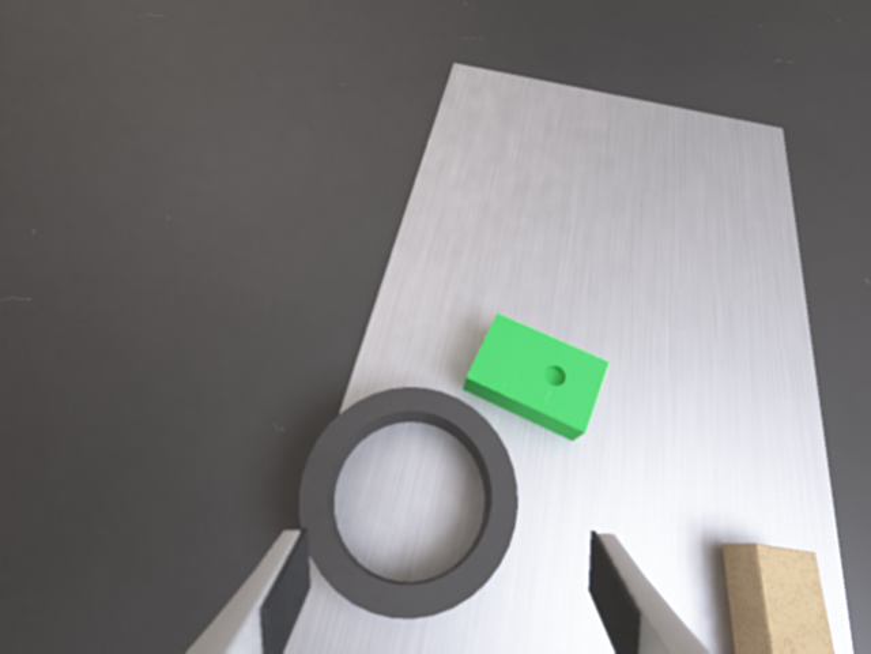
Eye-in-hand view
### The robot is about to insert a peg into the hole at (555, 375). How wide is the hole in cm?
1.2 cm

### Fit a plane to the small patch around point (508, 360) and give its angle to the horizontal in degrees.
0 degrees

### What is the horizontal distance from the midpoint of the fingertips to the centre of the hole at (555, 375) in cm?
10.7 cm

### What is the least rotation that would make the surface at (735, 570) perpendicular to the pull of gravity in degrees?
90 degrees

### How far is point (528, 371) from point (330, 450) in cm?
10.8 cm

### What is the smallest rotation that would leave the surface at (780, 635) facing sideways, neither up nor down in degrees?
90 degrees

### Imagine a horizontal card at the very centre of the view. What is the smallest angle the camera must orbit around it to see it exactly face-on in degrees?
25 degrees

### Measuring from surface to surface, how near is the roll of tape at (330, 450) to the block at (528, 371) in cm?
1.3 cm

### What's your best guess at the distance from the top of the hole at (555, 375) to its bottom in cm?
0.6 cm

